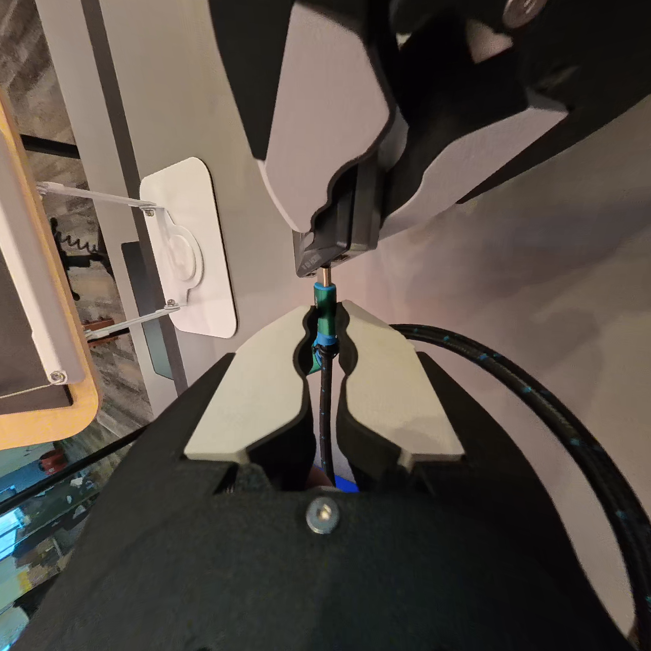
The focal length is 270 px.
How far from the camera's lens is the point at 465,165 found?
0.081 m

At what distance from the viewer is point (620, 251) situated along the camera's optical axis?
0.521 ft

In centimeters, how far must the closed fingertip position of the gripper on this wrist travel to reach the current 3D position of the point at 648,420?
21.8

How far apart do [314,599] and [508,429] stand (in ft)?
0.778

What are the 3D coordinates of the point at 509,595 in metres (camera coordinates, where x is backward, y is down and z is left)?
(-0.040, 0.040, -0.027)

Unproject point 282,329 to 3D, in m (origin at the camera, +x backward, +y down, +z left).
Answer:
(-0.105, 0.001, 0.017)

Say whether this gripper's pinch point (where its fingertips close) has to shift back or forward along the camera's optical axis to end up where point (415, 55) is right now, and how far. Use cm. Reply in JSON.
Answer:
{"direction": "back", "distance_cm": 6.7}

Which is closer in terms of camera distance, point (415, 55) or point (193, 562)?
point (193, 562)

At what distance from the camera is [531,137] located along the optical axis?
0.239ft

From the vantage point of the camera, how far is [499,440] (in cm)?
6.6

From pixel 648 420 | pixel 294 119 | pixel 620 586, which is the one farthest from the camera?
pixel 620 586

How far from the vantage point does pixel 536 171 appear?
0.169 metres

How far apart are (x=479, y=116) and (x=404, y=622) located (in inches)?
3.96

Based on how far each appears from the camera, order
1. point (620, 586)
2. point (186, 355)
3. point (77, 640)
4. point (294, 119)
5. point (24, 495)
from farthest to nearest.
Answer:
point (24, 495) > point (186, 355) > point (620, 586) > point (294, 119) > point (77, 640)

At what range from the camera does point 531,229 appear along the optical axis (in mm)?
178

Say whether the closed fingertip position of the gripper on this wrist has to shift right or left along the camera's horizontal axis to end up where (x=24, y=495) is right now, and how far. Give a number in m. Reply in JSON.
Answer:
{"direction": "left", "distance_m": 1.342}

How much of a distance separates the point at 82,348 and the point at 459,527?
0.337 m

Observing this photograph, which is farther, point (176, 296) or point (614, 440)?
point (176, 296)

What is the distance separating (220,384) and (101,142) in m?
0.561

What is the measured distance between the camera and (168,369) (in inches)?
20.63

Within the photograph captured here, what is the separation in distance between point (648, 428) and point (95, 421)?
4.939 m

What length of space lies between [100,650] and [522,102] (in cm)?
12.4

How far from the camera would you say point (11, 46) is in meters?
2.003

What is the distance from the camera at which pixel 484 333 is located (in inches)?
8.27

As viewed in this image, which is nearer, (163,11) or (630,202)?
(630,202)

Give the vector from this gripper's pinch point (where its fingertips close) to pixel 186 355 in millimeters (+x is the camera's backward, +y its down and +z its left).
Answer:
(-327, 61, 238)

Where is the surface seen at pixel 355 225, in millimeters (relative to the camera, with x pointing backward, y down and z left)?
(-97, -36, -11)
